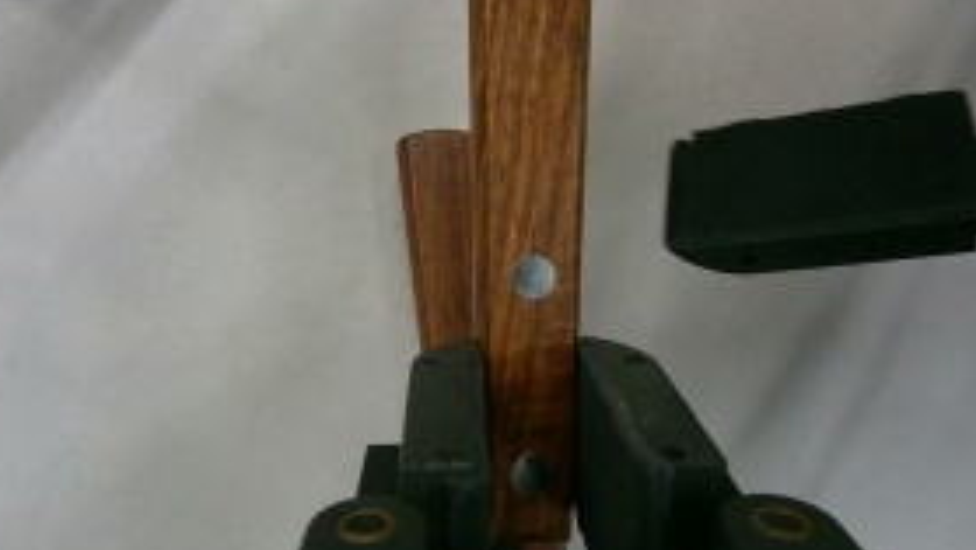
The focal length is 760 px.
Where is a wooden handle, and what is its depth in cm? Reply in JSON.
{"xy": [519, 331], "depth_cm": 8.7}
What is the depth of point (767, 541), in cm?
6.5
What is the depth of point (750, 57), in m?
0.170
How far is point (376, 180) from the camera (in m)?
0.158
